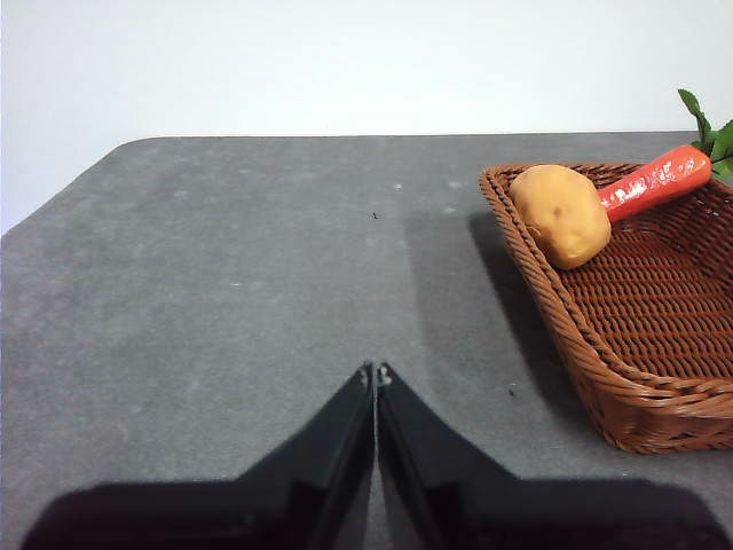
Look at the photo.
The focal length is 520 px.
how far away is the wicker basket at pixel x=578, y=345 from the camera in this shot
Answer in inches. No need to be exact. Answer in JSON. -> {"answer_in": 10}
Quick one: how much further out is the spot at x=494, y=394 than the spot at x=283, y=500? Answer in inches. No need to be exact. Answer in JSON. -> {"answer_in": 10}
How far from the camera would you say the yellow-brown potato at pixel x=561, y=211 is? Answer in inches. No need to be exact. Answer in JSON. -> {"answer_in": 15}
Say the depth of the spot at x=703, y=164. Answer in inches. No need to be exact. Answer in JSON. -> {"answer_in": 16}
